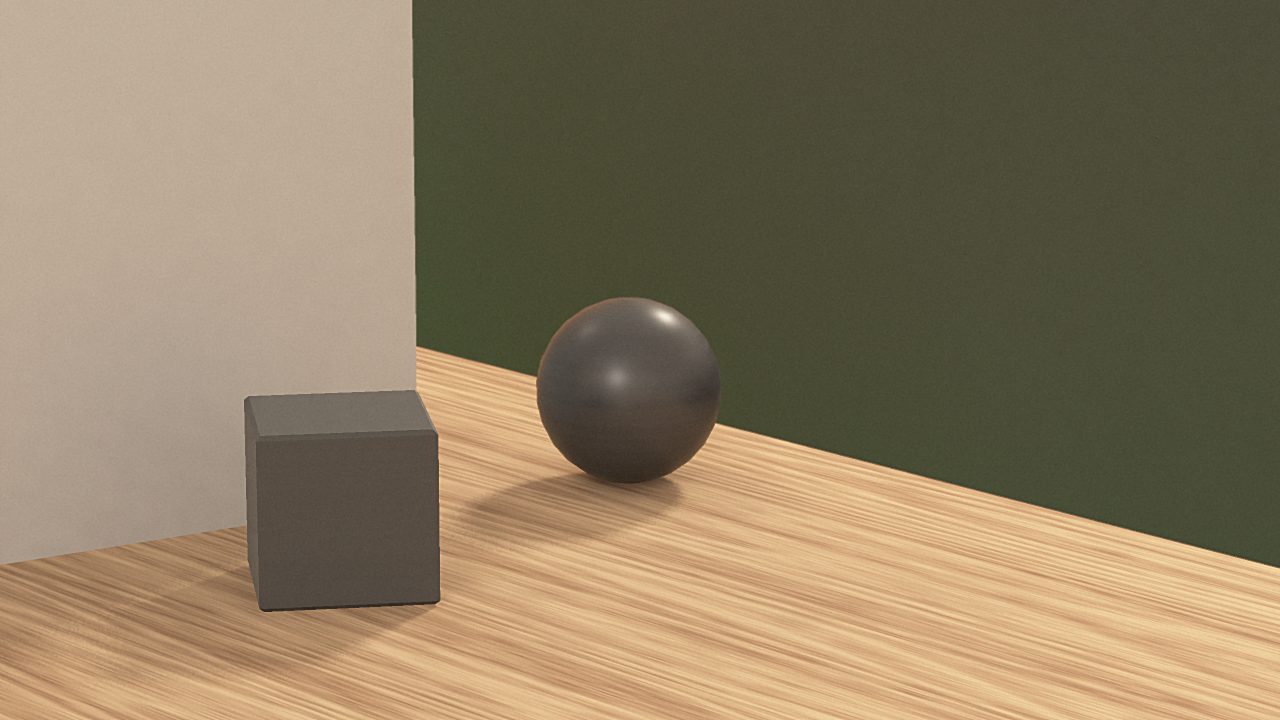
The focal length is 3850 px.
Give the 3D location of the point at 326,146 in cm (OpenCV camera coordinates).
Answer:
(-8.0, -5.4, 98.1)

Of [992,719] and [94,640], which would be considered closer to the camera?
[992,719]

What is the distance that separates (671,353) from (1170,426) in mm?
474

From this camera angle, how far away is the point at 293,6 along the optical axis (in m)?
0.97

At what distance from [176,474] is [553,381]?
10.5 centimetres

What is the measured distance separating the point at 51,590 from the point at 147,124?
11.8cm

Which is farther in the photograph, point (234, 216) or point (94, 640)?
point (234, 216)

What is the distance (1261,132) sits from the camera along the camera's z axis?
4.556ft

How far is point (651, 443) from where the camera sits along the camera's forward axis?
100.9cm

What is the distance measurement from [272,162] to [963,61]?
56.6 cm

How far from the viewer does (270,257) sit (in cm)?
97.9

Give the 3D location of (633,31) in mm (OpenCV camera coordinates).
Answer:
(-3, -139, 1631)

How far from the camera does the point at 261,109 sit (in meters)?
0.97

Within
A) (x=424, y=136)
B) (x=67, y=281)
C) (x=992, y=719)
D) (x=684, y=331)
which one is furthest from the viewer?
(x=424, y=136)

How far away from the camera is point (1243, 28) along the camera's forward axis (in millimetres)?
1388

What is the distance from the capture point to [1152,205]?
4.698ft

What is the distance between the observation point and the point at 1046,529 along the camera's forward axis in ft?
3.23

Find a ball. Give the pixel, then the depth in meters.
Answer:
(628,390), 1.004 meters
